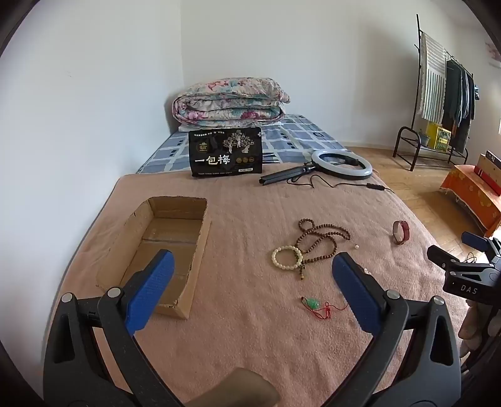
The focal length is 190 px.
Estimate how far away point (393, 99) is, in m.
1.48
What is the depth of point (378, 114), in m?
1.60
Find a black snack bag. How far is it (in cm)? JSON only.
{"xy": [218, 151], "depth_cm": 59.5}
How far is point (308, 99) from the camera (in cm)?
153.6
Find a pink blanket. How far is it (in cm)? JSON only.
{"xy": [249, 320], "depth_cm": 25.8}
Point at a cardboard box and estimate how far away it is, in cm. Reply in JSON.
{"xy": [174, 224], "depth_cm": 43.3}
